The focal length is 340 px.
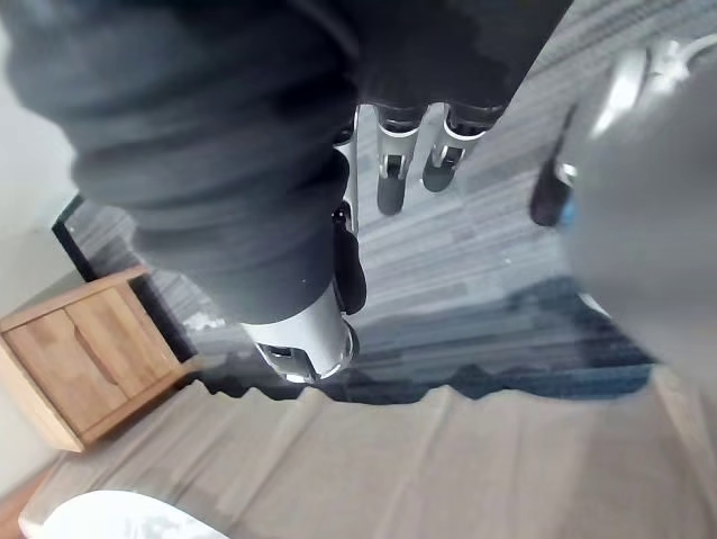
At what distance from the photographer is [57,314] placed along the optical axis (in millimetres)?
994

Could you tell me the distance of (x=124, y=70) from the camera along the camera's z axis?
38 millimetres

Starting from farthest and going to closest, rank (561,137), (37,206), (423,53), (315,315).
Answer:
(37,206), (561,137), (315,315), (423,53)

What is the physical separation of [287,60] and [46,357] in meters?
1.298

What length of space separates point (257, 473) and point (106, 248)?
3.298 ft

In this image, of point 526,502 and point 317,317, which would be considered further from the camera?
point 526,502

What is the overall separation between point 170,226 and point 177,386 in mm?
1337

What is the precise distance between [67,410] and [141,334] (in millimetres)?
285

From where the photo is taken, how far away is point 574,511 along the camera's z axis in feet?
1.025

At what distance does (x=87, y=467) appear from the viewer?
0.774 meters

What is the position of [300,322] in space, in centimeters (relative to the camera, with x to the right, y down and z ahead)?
(-1.5, 1.3, 8.6)

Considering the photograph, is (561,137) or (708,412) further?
(561,137)

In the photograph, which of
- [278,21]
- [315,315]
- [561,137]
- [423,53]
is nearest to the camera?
[278,21]

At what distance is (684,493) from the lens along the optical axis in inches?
11.14

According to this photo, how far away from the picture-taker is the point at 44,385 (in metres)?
0.922

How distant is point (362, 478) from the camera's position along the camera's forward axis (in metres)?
0.446

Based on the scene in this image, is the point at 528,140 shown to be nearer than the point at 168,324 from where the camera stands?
Yes

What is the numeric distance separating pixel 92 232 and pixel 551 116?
4.425 feet

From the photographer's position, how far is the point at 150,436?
790 millimetres

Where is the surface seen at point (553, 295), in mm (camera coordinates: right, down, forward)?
(340, 46, 602)

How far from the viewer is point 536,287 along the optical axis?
60.9cm

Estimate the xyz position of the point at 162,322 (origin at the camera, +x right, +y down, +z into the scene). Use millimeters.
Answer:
(-692, 186, 1174)

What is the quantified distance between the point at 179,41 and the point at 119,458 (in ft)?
3.311
